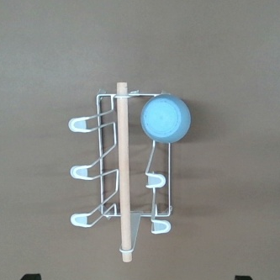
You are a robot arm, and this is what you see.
1. the cup at pixel 166,118, width
A) 74 millimetres B) 208 millimetres C) 124 millimetres
A) 74 millimetres
2. Give me the depth of the cup at pixel 166,118.
A) 841 millimetres B) 439 millimetres C) 1610 millimetres
B) 439 millimetres
